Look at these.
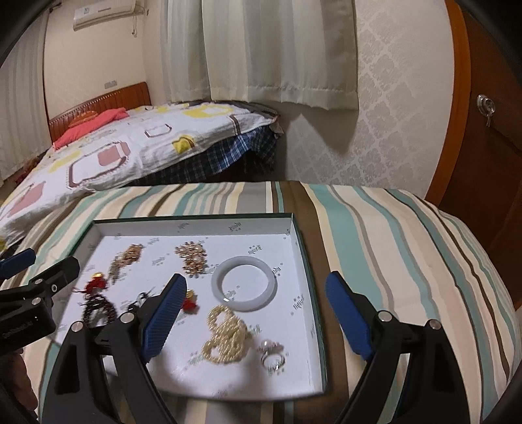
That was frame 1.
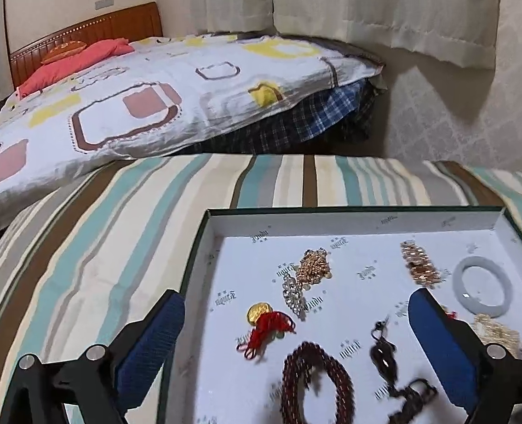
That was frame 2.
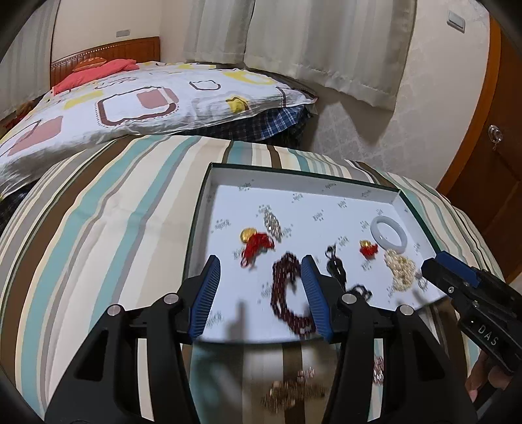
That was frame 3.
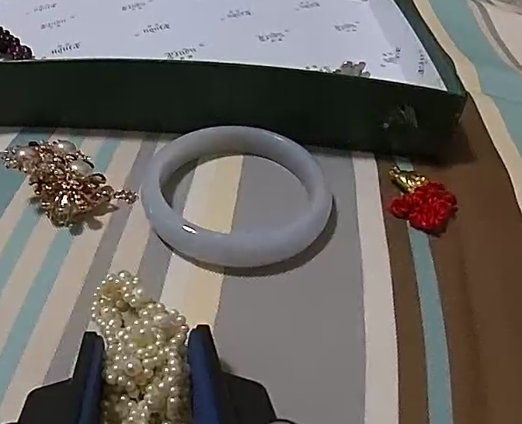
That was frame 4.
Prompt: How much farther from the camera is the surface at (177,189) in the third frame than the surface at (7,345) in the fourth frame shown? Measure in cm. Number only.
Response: 13.4

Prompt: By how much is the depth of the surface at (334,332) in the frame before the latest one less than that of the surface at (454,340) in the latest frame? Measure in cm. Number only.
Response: 8.0

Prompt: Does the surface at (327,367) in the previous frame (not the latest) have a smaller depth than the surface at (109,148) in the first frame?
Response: yep

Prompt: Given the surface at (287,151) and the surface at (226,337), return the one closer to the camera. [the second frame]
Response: surface at (226,337)

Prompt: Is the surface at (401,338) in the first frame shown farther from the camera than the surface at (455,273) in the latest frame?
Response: nope

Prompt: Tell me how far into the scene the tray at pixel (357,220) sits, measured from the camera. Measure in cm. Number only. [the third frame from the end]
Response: 26.2

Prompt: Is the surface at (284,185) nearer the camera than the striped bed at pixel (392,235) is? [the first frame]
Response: nope

